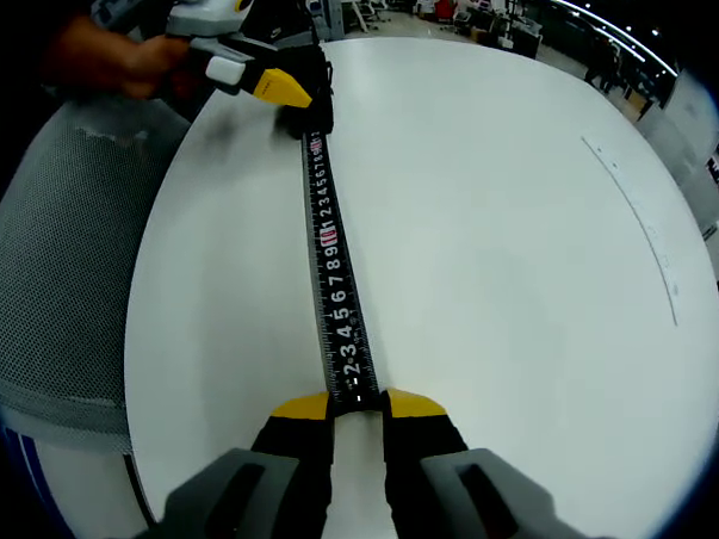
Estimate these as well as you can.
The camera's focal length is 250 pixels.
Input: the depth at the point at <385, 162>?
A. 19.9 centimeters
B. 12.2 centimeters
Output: A
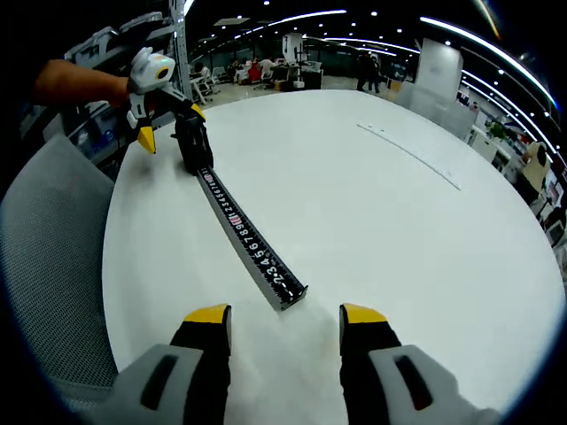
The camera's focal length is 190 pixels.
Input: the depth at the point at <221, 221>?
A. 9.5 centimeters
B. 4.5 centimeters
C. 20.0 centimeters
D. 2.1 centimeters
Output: C
